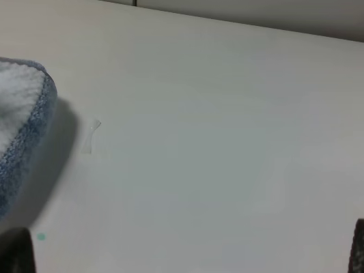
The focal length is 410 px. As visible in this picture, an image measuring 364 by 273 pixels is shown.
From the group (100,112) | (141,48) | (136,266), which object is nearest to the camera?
(136,266)

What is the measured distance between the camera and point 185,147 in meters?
0.487

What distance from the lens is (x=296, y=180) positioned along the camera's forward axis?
0.477 metres

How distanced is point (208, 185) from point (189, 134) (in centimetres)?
7.5

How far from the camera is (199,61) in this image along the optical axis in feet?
1.957

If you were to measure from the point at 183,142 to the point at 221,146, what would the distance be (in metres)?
0.046

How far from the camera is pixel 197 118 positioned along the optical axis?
1.711 feet

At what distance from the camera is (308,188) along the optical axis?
0.472 meters

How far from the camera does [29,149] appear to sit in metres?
0.402

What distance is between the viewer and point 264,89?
576mm

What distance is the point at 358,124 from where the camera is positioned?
55.6 cm

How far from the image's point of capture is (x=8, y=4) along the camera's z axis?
2.021ft

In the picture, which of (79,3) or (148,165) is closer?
(148,165)

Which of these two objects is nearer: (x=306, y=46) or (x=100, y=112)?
(x=100, y=112)

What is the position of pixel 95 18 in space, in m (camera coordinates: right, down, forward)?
(-0.129, -0.175, 0.626)

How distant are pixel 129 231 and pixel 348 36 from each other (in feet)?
1.675

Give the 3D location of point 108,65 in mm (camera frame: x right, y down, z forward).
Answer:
(-99, -95, 562)

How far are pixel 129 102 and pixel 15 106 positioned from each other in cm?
15.3

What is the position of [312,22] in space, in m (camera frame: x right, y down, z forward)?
(0.210, -0.184, 0.683)

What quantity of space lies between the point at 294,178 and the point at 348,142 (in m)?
0.105

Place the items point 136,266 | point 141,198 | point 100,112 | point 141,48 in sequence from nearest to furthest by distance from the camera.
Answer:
point 136,266 → point 141,198 → point 100,112 → point 141,48

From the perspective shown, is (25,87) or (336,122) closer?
(25,87)

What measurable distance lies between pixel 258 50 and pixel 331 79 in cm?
11.5
